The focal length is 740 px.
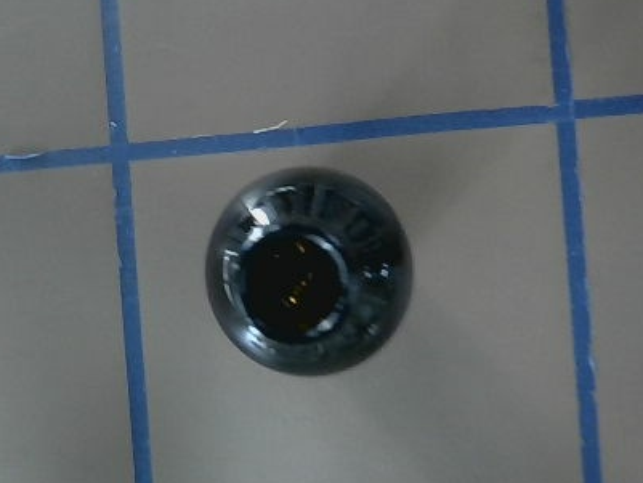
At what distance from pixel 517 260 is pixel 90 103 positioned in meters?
0.248

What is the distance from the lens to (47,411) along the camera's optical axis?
403 mm

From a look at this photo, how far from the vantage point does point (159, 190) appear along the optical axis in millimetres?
405

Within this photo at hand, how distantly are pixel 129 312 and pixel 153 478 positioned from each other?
9.3cm

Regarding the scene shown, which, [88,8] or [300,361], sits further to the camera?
[88,8]

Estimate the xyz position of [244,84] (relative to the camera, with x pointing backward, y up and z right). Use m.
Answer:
(-0.405, 0.086, -0.042)

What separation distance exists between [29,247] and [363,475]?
0.730ft

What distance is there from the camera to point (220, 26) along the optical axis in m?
0.406

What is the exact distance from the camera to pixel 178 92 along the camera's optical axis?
40.6 cm

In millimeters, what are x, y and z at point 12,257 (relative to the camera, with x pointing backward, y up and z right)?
(-406, -9, -173)

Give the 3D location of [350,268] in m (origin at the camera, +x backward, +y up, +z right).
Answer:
(-0.234, -0.009, 0.009)

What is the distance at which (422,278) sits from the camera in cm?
40.1

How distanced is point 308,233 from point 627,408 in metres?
0.248

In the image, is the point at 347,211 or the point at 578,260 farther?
the point at 578,260

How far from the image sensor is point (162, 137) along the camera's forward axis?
1.330ft

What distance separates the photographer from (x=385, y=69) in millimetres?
403

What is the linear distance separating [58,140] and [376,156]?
0.176 meters

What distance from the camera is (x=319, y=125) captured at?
1.323 feet

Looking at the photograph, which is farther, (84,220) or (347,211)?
(84,220)

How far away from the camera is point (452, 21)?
40.3 cm
